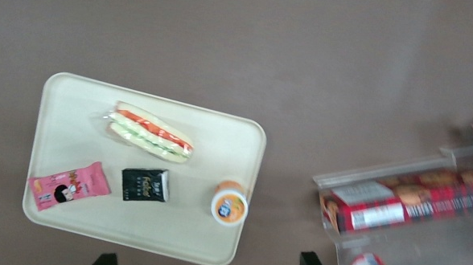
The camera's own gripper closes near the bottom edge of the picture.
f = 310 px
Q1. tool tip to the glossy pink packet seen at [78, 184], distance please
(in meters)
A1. 0.421m

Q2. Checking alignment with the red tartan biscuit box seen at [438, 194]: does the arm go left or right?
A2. Right

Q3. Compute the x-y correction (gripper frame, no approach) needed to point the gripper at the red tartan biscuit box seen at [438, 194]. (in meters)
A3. 0.295m to the right and 0.045m down

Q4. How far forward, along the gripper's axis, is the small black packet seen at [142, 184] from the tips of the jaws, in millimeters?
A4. 350mm

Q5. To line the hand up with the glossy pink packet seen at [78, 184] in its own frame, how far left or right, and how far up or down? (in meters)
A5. 0.241m to the left and 0.049m down

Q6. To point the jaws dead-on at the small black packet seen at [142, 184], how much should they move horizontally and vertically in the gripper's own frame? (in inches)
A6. 5.4in to the left and 2.0in down

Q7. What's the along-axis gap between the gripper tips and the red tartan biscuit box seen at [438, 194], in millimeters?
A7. 269mm

